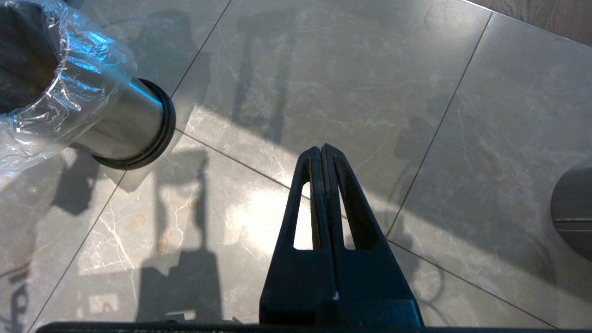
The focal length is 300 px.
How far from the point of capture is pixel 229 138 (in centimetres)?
68.1

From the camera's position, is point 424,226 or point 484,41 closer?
point 424,226

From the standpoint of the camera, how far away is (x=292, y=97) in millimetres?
685

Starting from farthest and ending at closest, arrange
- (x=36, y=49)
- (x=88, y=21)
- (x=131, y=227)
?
1. (x=131, y=227)
2. (x=36, y=49)
3. (x=88, y=21)

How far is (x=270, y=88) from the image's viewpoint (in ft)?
2.27

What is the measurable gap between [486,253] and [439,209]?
0.12 meters

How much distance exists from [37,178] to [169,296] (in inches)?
17.02

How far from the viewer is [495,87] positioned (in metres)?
0.65

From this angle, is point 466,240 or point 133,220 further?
point 133,220

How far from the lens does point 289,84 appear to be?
69.1 centimetres

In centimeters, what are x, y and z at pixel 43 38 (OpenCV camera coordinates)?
(-41.6, -21.3, 48.3)

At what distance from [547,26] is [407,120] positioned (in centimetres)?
39.1

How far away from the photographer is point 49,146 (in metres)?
0.44

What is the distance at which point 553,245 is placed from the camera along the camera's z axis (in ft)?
1.93

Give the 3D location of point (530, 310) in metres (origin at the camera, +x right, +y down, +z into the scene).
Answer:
(0.453, 0.276, 0.572)

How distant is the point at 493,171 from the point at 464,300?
0.27m

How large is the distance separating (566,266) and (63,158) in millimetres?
1117

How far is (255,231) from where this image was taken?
64.1cm

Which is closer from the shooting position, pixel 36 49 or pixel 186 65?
pixel 36 49

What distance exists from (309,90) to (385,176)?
10.21 inches

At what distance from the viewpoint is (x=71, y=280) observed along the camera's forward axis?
25.79 inches

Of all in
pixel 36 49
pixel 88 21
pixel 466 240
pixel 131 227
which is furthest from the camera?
pixel 131 227

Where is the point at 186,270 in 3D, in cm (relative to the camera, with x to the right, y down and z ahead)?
(-23.9, 22.0, 63.9)
